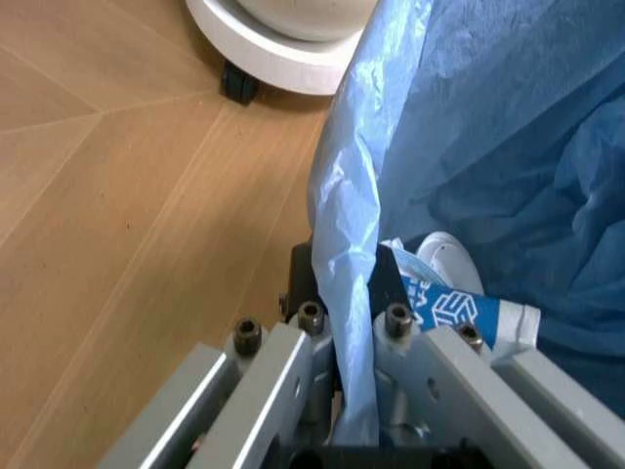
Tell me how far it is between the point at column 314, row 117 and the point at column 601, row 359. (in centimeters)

The vector from the point at column 314, row 117 to the point at column 601, row 359 has a length of 43.9 cm.

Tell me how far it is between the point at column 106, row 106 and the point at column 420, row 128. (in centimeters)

The vector from the point at column 106, row 106 to the point at column 420, row 128 has a length of 47.8 cm.

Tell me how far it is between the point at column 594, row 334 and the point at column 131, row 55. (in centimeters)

The vector from the point at column 594, row 334 to the point at column 131, row 55 has a length of 62.5 cm.

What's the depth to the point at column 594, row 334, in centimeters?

The camera is separated from the point at column 594, row 334 by 19.7 cm.

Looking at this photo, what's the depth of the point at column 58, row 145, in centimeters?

Seen from the camera, the point at column 58, row 145 lies at a depth of 44.4 cm.

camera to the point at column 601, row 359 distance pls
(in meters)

The point at column 601, row 359 is at a depth of 0.197 m.

